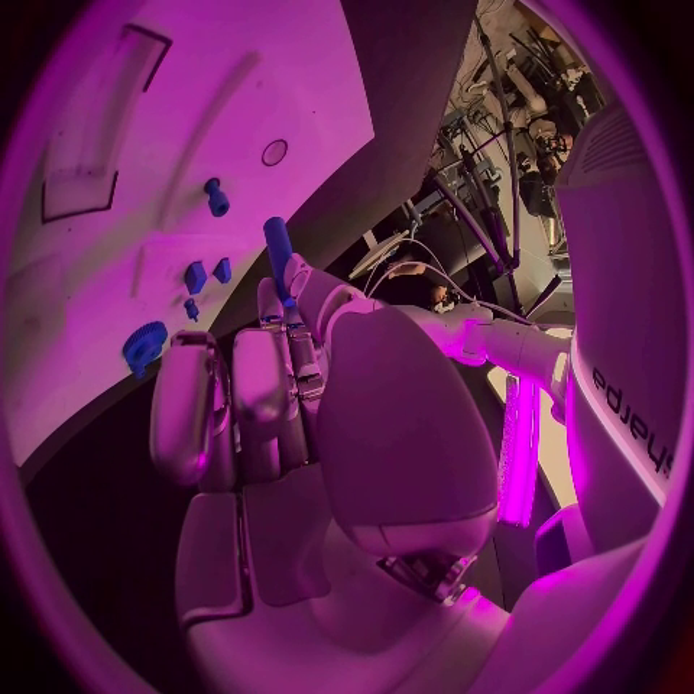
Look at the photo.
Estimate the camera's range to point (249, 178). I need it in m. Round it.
0.12
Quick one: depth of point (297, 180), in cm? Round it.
17
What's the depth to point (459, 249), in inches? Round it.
49
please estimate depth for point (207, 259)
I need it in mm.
165
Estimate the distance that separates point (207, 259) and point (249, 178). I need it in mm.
86
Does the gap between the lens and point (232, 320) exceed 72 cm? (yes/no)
no
